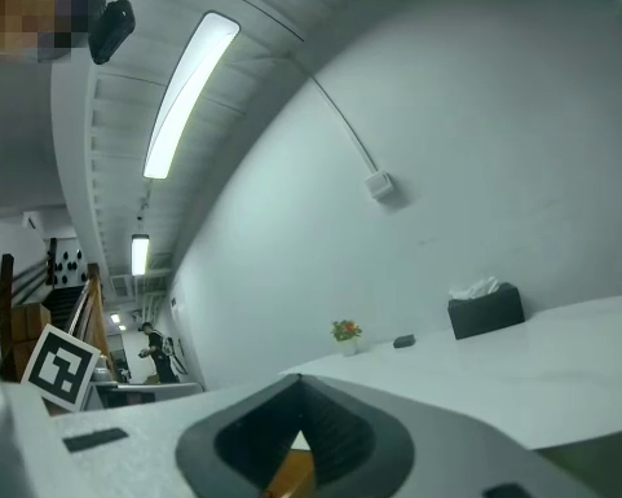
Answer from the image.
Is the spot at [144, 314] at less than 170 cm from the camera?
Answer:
Nope.
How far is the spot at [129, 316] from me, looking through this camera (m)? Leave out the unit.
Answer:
3.250
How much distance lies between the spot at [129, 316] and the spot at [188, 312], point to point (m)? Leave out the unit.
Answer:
2.674
